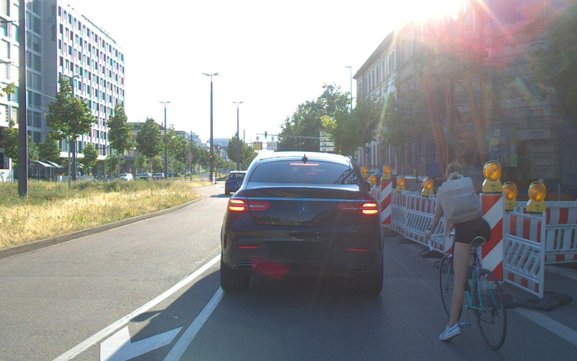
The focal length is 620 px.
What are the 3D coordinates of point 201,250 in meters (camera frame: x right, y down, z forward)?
(-1.62, 1.23, 11.75)

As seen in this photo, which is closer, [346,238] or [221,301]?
[346,238]

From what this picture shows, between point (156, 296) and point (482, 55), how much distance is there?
1070 centimetres

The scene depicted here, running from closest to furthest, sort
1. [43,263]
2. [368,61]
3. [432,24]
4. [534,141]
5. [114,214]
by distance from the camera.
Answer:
[43,263] → [432,24] → [534,141] → [114,214] → [368,61]

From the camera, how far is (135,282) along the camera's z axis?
28.2 feet

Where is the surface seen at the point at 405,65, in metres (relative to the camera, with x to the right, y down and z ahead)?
(9.03, -8.44, 47.68)

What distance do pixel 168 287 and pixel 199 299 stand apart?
908mm

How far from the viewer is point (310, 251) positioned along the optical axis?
273 inches

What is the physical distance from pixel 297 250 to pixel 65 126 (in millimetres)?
26380

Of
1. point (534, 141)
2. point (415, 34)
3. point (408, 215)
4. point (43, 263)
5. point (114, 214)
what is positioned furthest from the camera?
point (415, 34)

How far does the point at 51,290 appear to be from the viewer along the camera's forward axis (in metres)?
7.91

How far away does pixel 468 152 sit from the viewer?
616 inches

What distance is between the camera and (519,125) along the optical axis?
53.4ft

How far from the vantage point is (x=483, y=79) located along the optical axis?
49.0 feet

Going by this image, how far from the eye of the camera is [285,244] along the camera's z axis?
683 cm

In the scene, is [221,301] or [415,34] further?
[415,34]

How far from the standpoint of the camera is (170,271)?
9.46 m

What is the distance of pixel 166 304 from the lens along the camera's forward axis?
7.14m

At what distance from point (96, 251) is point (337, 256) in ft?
19.8

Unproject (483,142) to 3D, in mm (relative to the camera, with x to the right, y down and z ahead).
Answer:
(4712, -873, 14901)

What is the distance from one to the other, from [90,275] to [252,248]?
3.26 m

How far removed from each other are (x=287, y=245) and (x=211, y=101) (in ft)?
223
